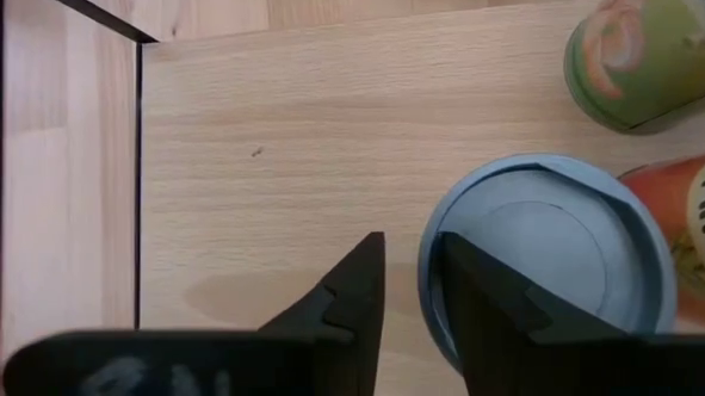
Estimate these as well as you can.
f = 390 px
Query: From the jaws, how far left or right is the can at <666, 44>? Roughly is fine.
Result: 8 cm right
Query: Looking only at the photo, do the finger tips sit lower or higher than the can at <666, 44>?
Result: lower
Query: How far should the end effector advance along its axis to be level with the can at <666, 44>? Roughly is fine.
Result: 4 cm
